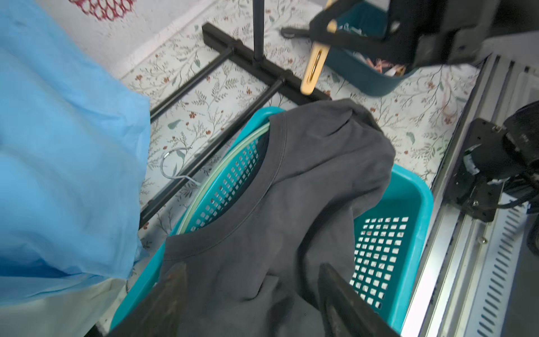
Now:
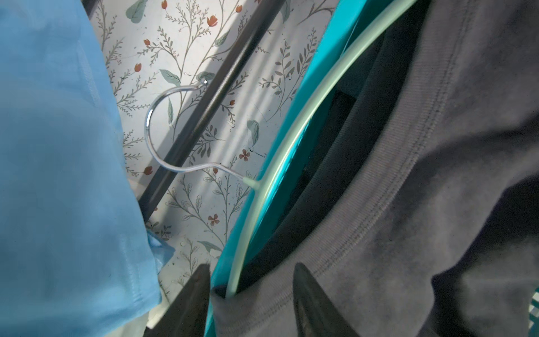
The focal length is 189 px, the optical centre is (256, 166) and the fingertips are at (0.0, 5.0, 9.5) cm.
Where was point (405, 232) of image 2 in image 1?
[262, 211]
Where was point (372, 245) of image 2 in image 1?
[251, 219]
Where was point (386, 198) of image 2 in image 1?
[259, 198]
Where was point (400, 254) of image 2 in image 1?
[258, 220]
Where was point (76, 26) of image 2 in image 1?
[143, 126]
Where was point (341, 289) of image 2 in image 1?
[234, 243]
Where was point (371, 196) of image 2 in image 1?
[252, 197]
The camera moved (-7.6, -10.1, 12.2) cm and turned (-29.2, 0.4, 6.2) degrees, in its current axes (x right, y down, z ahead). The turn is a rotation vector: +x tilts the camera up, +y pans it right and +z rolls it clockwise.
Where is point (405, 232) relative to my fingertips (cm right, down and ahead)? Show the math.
Match in image 1: (262, 211)
Lens distortion: small
Without the rotation = (262, 211) rotated by (29.2, -0.4, -6.2) degrees = (260, 112)
Shift in x = 260 - 405 = -145 px
Pixels from centre = 260 - 256 = 4 px
Depth = (focal length * move right - pixels from centre * move ahead) / shift = (189 * (-7.6) - 4 * 12.2) / (-145) = (-1436.4 - 48.8) / (-145) = -1485.2 / (-145) = 10.2 cm
Right of the camera ≈ 8.1 cm
Down from the camera ≈ 3.4 cm
From the fingertips = (right, down, depth) - fingertips = (8.1, 3.4, 10.2) - (0.0, 5.0, 9.5) = (8.1, -1.6, 0.7) cm
Between the fingers? no
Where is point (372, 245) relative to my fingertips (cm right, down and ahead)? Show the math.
Match in image 1: (251, 219)
Lens distortion: small
Without the rotation = (251, 219) rotated by (29.2, -0.4, -6.2) degrees = (250, 121)
Shift in y = 121 - 245 = -124 px
Pixels from centre = 121 - 166 = -45 px
Depth = (focal length * move down - pixels from centre * move ahead) / shift = (189 * (-10.1) - (-45) * 12.2) / (-124) = (-1908.9 - (-549)) / (-124) = -1359.9 / (-124) = 11.0 cm
Right of the camera ≈ 6.8 cm
Down from the camera ≈ 4.3 cm
From the fingertips = (right, down, depth) - fingertips = (6.8, 4.3, 11.0) - (0.0, 5.0, 9.5) = (6.8, -0.7, 1.5) cm
Between the fingers? no
